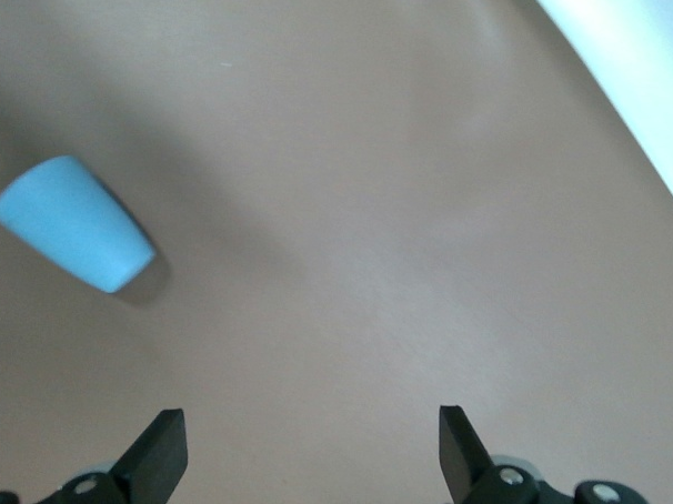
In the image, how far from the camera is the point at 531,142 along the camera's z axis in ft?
1.42

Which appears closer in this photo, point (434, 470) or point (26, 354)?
point (26, 354)

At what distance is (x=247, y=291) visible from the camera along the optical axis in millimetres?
417

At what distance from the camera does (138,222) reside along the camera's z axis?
1.319 ft

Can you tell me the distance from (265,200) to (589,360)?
0.38 meters

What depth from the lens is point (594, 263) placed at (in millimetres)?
449

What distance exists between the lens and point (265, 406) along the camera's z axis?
427mm

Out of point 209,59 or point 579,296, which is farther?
point 579,296

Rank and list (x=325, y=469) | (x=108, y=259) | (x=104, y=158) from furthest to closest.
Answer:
1. (x=325, y=469)
2. (x=104, y=158)
3. (x=108, y=259)

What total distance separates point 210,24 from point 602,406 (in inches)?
22.09

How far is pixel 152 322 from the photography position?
410mm

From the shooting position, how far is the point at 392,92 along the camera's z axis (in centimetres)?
41.7

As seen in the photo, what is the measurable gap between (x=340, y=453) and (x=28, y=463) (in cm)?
29.9

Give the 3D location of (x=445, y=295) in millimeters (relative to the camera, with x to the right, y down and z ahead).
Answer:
(112, 45, 436)

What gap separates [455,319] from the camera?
43.9 centimetres

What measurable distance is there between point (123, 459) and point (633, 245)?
0.51 m

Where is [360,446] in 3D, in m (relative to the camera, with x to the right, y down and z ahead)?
(0.025, 0.201, 0.439)

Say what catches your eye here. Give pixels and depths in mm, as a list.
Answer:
- cup (72, 222): 329 mm
